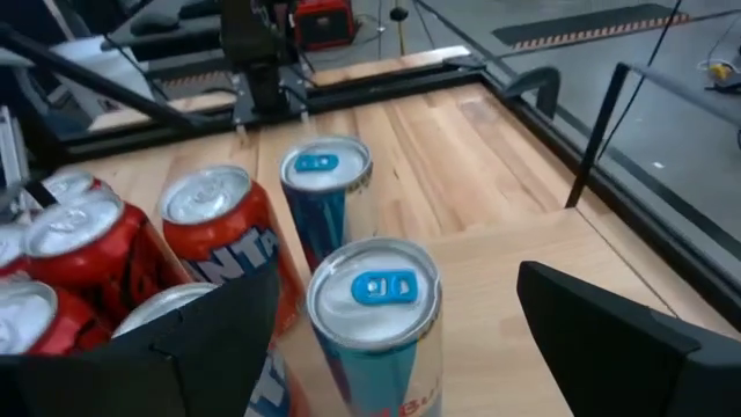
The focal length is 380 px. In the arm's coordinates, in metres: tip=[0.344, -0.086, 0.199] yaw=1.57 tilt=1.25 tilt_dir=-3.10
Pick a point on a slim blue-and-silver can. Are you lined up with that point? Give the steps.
Slim blue-and-silver can: at (373, 319)
Spot straight below the gripper: (408, 343)
Offset right in the picture: about -0.012 m
Offset up in the picture: about 0.008 m
Picture right, in the arm's axes = (cos(yaw), sin(yaw)) = (cos(1.57), sin(1.57)) = (0.001, 1.000)
Picture up, in the arm's axes = (-sin(yaw), cos(yaw)) = (-1.000, 0.001)
Move = offset right * picture right + offset up * picture up = -0.012 * (0.001, 1.000) + 0.008 * (-1.000, 0.001) = (-0.008, -0.012) m
Target = tip + move = (0.344, -0.086) + (-0.008, -0.012) = (0.336, -0.098) m
Distance to move = sqrt((-0.008)^2 + (-0.012)^2) = 0.014 m
Lined up (within 0.02 m)? 0.014 < 0.02, so yes
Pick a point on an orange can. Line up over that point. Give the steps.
Orange can: at (220, 242)
Spot straight below the gripper: (408, 343)
Offset right in the picture: about -0.100 m
Offset up in the picture: about 0.078 m
Picture right, in the arm's axes = (cos(yaw), sin(yaw)) = (cos(1.57), sin(1.57)) = (0.001, 1.000)
Picture up, in the arm's axes = (-sin(yaw), cos(yaw)) = (-1.000, 0.001)
Move = offset right * picture right + offset up * picture up = -0.100 * (0.001, 1.000) + 0.078 * (-1.000, 0.001) = (-0.078, -0.100) m
Target = tip + move = (0.344, -0.086) + (-0.078, -0.100) = (0.266, -0.186) m
Distance to move = sqrt((-0.078)^2 + (-0.100)^2) = 0.127 m
Already lined up (within 0.02 m)? 0.127 >= 0.02, so no
